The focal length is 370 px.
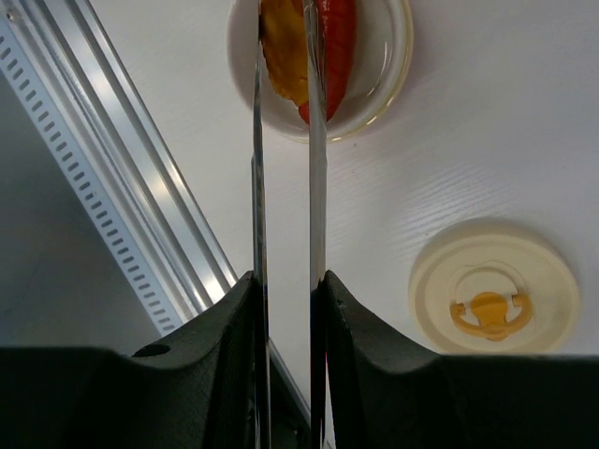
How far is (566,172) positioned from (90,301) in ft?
1.59

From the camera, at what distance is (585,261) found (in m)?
0.25

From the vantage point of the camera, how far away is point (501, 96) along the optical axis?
0.24 metres

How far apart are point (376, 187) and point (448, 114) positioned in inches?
2.82

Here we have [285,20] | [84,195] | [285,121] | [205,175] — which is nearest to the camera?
[285,20]

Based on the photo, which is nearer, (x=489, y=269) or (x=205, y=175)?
(x=489, y=269)

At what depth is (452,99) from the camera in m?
0.25

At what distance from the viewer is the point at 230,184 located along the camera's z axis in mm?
324

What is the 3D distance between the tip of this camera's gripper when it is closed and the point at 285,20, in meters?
0.11

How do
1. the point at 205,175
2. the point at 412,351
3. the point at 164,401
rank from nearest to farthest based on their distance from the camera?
the point at 164,401 → the point at 412,351 → the point at 205,175

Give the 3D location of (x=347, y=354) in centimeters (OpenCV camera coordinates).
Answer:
(1.0, 2.6, 7.7)

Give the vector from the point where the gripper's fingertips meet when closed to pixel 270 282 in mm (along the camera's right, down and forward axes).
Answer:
(-23, 32, 198)

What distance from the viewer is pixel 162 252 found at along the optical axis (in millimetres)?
373

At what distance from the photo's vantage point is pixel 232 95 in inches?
11.61

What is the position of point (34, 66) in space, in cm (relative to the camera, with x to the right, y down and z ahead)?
(-25.2, -15.3, 34.5)

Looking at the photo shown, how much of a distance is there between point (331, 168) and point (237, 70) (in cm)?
10.4

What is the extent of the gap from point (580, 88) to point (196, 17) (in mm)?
272

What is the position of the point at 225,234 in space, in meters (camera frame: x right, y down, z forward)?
(-0.070, 0.006, 0.344)

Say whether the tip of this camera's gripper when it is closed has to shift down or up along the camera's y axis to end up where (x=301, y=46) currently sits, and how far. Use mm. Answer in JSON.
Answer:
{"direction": "up", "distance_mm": 98}

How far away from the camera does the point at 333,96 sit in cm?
22.8

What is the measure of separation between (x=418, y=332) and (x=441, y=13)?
0.794 ft

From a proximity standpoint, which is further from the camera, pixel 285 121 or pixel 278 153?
pixel 278 153

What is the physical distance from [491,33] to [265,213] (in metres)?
0.21

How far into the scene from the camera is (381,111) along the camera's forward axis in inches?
8.70

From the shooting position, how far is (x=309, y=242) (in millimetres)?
318

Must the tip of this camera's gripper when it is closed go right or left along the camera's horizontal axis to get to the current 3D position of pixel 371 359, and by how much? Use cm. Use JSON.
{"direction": "right", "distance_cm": 1.7}

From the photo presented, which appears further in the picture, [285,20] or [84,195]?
[84,195]
